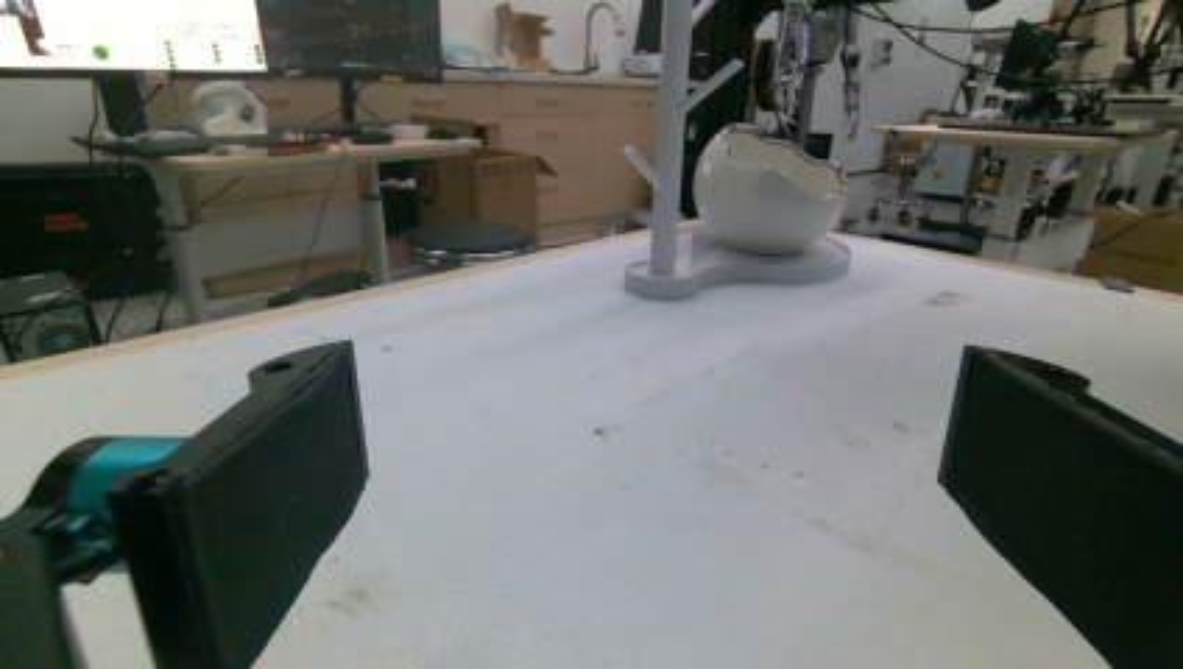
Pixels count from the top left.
If you pull the white bowl at column 771, row 190 toward the centre of the photo, on which side of it are you, left or right?
Answer:
left
Does the white bowl at column 771, row 190 appear somewhere other than right of the photo's centre?
Answer:
no
